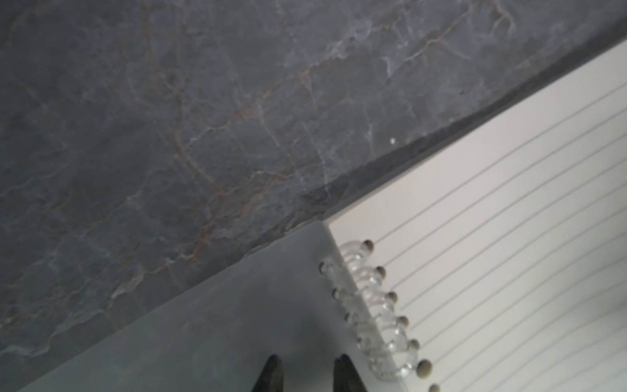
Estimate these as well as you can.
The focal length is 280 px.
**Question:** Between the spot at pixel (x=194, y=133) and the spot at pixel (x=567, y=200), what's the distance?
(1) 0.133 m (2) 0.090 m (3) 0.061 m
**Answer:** (1)

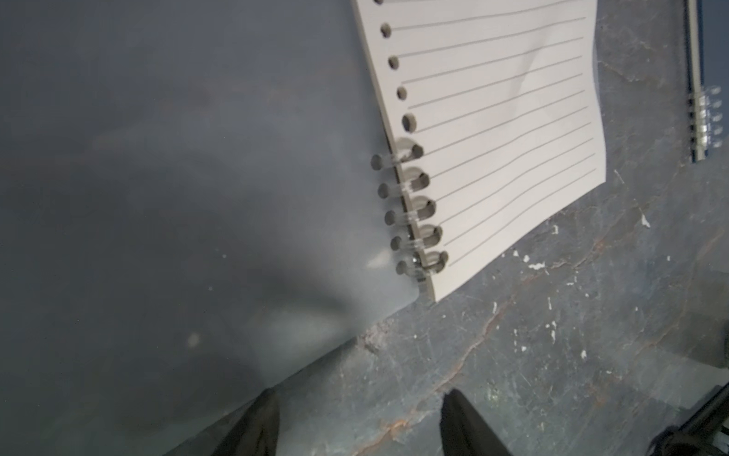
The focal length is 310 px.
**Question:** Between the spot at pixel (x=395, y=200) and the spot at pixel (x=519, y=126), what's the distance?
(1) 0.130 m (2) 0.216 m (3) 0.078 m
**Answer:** (3)

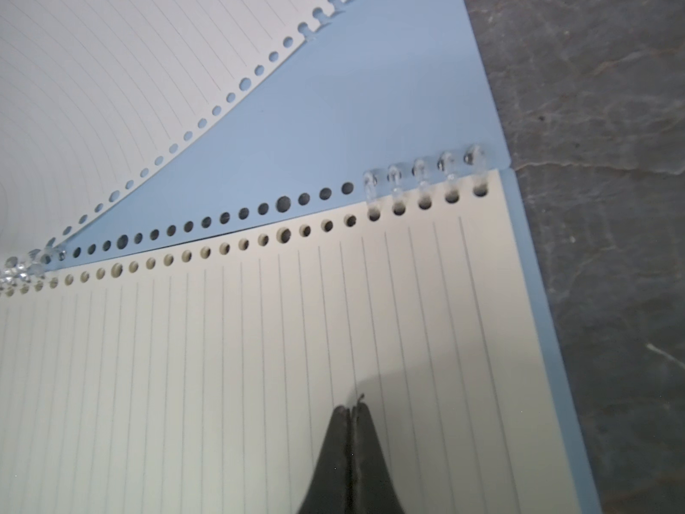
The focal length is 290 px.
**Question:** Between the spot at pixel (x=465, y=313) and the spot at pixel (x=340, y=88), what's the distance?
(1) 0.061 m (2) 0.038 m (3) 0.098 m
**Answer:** (3)

